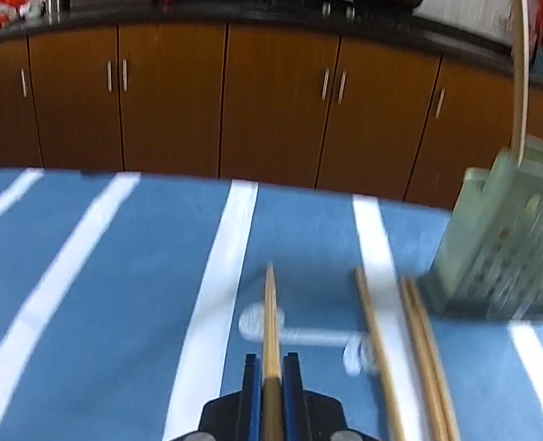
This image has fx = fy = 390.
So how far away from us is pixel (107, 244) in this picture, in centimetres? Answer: 31.9 centimetres
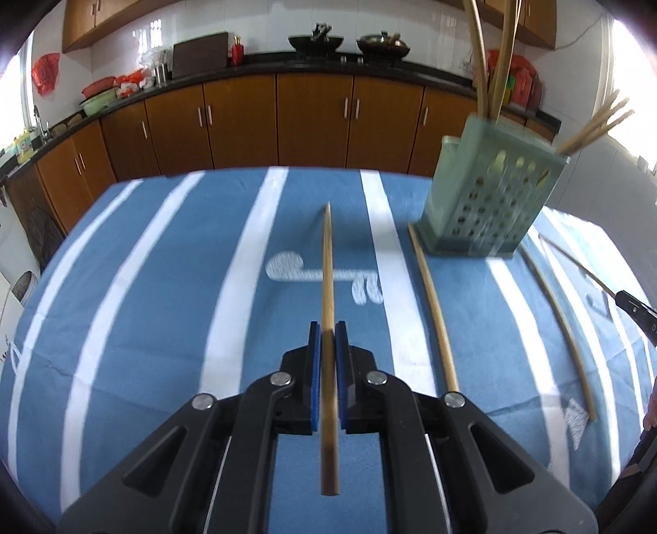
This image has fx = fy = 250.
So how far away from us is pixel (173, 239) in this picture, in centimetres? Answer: 23.6 centimetres
